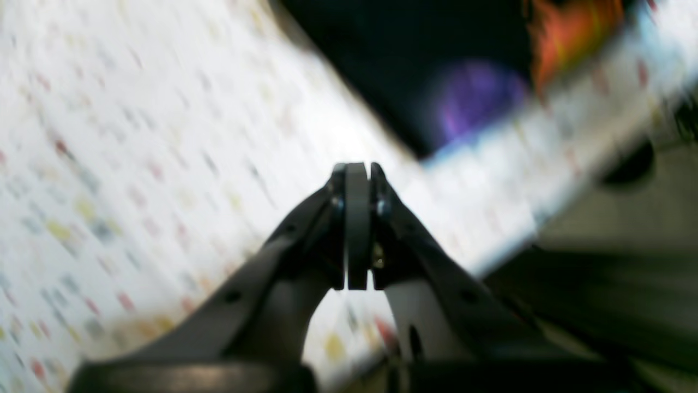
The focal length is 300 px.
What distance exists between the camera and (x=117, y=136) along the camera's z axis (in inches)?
8.44

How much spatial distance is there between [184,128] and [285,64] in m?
0.09

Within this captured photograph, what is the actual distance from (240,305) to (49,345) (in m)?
0.24

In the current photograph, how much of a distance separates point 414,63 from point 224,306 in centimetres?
19.7

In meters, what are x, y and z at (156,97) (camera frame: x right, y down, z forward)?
(-0.146, -0.075, 0.217)

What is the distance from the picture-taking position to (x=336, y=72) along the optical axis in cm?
21.1

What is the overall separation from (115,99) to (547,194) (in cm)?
31.6

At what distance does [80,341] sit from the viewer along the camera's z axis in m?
0.19

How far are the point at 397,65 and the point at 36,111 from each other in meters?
0.27

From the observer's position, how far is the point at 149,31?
22.2 cm

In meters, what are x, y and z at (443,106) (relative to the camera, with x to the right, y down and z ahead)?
(0.060, -0.063, 0.201)

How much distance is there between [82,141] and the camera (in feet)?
0.70

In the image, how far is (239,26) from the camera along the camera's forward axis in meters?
0.22

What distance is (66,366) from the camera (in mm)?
191

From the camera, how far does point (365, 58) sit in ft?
0.68

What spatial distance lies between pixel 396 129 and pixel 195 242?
159mm

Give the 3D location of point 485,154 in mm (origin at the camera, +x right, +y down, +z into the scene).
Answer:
(91, -32, 206)

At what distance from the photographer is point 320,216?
0.307ft
